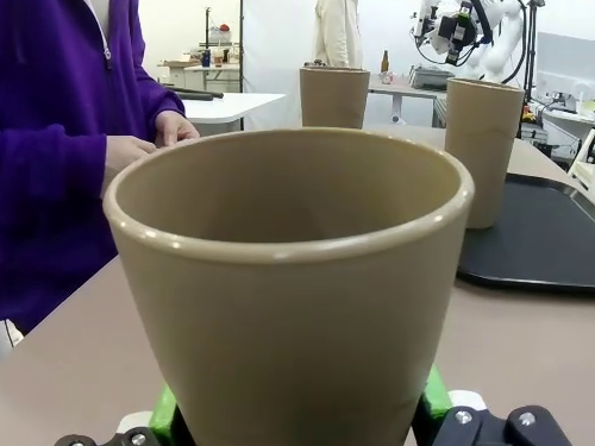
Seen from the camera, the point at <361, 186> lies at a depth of 4.7 inches.
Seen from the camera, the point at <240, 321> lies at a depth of 2.5 inches.
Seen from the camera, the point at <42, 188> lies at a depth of 17.0 inches.
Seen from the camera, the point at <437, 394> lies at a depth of 4.1 inches.
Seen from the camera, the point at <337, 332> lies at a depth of 2.6 inches.
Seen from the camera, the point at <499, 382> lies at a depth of 9.6 inches.
